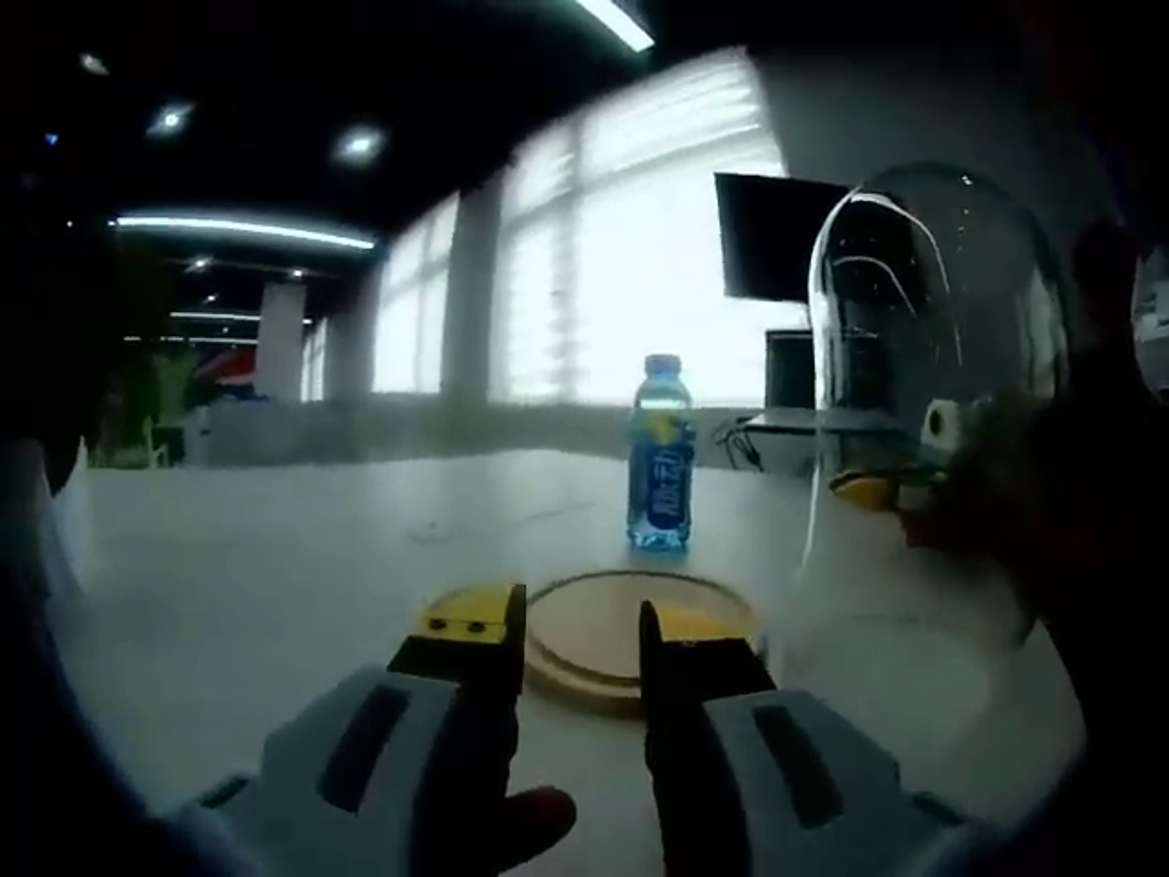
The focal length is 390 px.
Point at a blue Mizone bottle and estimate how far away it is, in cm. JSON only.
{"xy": [660, 455], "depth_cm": 40.1}
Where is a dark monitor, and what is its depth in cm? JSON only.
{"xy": [777, 232], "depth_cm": 86.3}
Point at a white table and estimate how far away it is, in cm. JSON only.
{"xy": [276, 567], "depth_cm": 26.2}
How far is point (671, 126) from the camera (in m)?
1.530
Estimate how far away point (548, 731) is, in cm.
14.1
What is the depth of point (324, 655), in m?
0.165
